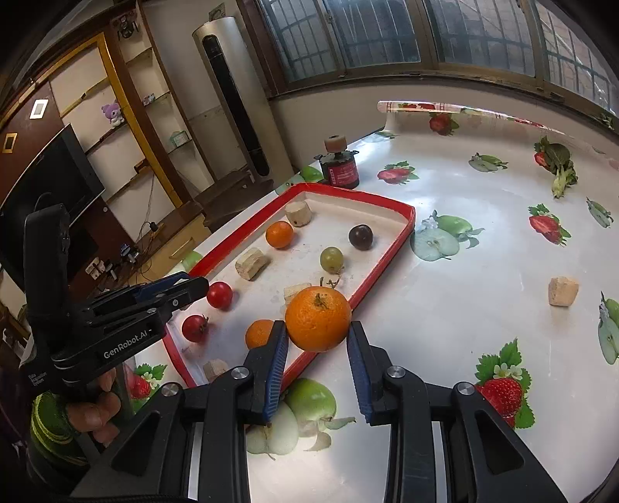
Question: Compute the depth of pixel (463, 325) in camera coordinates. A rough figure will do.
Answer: 7 inches

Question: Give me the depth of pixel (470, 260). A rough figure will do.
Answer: 9 inches

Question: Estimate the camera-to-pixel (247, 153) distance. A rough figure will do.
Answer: 70 inches

